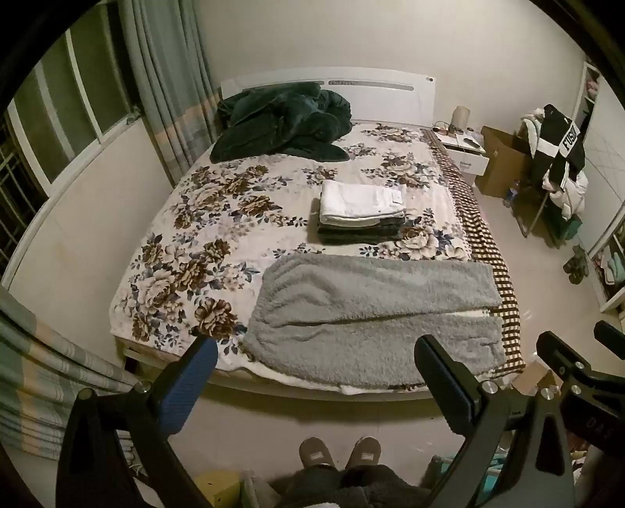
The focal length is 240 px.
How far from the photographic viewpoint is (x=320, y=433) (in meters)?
1.084

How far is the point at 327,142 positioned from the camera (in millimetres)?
1523

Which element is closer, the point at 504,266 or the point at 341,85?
the point at 504,266

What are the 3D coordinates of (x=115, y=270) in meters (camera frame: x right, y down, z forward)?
(-1.257, 0.034, 1.165)

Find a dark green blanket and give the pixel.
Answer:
(281, 125)

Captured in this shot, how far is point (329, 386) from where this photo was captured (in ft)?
2.612

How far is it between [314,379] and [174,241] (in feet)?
3.275

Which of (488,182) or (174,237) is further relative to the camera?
(488,182)

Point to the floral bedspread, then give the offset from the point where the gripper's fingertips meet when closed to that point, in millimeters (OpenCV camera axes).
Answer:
[188, 242], offset (-652, -152, 1015)

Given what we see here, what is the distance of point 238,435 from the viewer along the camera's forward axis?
3.545ft

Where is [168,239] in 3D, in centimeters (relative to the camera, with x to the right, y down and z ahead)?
(-79.7, -14.4, 116.3)

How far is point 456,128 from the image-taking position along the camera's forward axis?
1743mm

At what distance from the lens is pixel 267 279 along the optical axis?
100.6 centimetres

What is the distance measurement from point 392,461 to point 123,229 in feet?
7.107

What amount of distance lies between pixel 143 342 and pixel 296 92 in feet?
6.272

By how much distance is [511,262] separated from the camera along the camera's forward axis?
1.515 metres

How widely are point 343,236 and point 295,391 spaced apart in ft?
2.278

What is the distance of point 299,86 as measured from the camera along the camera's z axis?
1.520m

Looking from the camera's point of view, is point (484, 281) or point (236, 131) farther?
point (236, 131)
